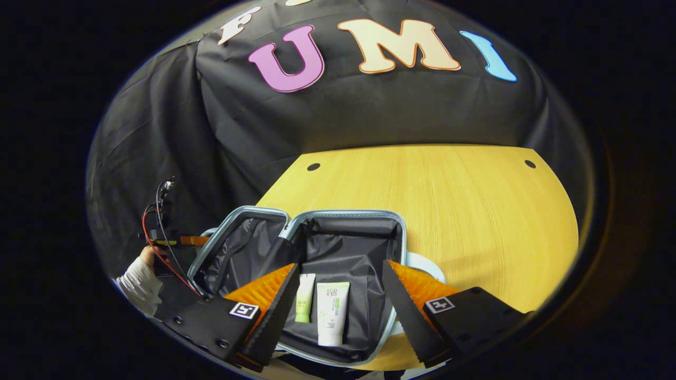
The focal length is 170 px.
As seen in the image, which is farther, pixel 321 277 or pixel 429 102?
pixel 429 102

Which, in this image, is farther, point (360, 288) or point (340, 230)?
point (340, 230)

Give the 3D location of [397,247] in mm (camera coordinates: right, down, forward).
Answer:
(101, 103, 261)

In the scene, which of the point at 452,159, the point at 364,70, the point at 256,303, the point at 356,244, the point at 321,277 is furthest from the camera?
the point at 452,159

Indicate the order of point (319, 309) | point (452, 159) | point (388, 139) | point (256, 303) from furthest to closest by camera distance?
point (388, 139)
point (452, 159)
point (319, 309)
point (256, 303)

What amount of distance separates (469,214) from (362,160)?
40.8 cm

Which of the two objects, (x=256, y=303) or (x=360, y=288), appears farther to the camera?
(x=360, y=288)

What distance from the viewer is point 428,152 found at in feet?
1.77

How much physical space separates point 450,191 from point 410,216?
0.15 m

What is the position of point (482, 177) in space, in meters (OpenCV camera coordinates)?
(0.446, -0.059, 0.378)

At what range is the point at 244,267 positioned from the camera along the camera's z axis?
31.5 cm

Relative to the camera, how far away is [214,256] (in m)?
0.35

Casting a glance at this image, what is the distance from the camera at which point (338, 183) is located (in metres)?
0.52

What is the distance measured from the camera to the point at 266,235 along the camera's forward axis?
0.38 meters

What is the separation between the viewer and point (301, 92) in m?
0.49

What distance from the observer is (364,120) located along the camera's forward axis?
0.55 m

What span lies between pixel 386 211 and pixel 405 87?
482 millimetres

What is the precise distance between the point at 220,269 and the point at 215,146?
0.65 meters

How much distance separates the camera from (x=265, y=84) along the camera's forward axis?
471 mm

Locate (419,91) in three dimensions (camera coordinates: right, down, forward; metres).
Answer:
(0.276, -0.399, 0.421)

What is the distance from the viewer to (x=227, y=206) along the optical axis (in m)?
0.77

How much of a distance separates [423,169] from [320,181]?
0.34 meters

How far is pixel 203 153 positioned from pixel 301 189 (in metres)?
0.54
